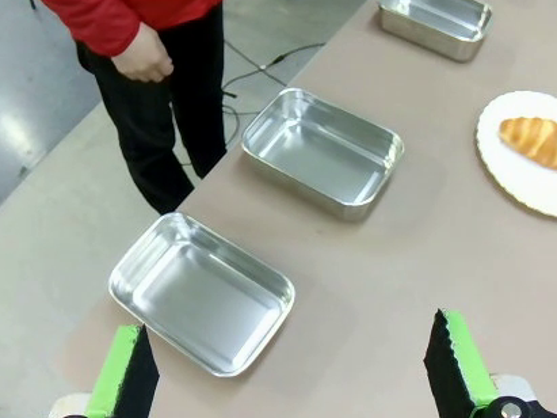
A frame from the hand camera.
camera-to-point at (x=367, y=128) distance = 24.3 in.
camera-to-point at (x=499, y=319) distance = 20.9 in.
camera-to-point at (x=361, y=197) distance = 23.9 in.
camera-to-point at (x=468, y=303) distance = 21.4 in.
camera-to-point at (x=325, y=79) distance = 28.7 in.
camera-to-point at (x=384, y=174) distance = 24.1 in.
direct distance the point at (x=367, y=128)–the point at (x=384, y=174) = 2.5 in.
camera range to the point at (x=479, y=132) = 25.7 in.
